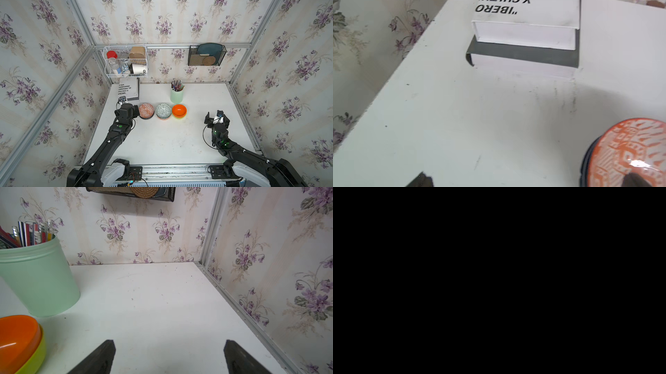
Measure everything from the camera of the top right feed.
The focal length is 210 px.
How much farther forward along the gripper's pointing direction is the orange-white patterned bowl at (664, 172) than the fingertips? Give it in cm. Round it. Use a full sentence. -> Along where the gripper points, the separation between its tips and the orange-white patterned bowl at (664, 172) is 8cm.
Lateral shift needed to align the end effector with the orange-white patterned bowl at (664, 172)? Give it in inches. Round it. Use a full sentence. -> Relative to the jaws, the side-to-side position of the orange-white patterned bowl at (664, 172) is 6in to the right.
